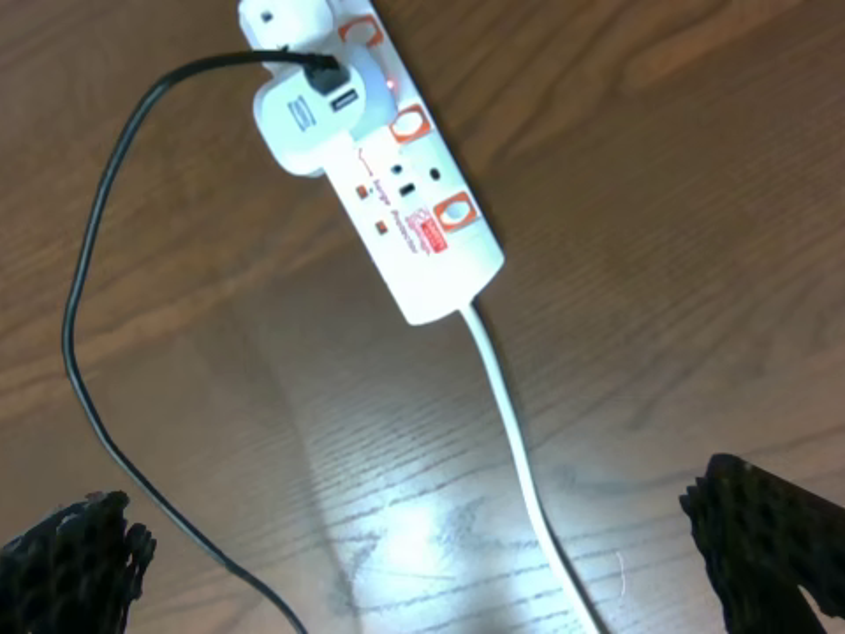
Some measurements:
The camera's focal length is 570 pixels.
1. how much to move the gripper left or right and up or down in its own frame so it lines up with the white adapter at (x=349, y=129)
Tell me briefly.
Shift 2.1 cm left and 3.7 cm up.
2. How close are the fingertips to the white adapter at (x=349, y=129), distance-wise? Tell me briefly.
About 22.9 cm straight-line.
